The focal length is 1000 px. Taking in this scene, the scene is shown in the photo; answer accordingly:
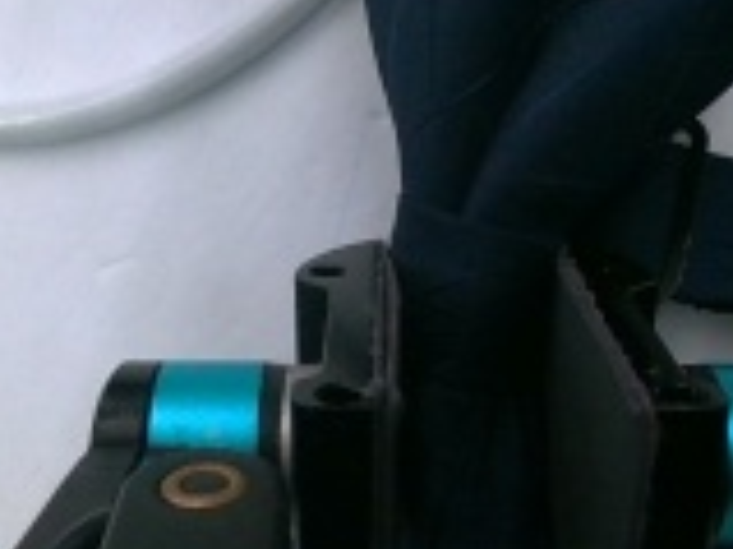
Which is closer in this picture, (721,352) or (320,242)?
(721,352)

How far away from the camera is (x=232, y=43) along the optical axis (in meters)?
0.127

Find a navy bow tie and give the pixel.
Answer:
(592, 25)

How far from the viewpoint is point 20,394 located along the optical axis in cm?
13.7

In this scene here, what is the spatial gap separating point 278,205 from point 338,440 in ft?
0.193

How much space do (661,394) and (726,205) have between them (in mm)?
28

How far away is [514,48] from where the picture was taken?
8.2 centimetres

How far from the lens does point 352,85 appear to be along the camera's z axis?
0.125m

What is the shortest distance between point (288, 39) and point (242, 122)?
0.040 feet

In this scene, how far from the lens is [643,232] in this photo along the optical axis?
0.301ft

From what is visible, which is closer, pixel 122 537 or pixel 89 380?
pixel 122 537

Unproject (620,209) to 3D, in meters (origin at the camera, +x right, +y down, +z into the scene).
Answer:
(0.023, -0.006, 0.091)

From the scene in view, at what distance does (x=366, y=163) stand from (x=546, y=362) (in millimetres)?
42

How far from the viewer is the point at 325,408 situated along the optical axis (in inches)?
2.86

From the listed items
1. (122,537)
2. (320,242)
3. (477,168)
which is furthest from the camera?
(320,242)

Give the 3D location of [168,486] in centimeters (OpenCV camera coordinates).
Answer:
(-1.4, 1.5, 7.1)

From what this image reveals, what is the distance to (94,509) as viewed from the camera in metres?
0.075

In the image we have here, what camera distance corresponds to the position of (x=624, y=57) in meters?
0.077
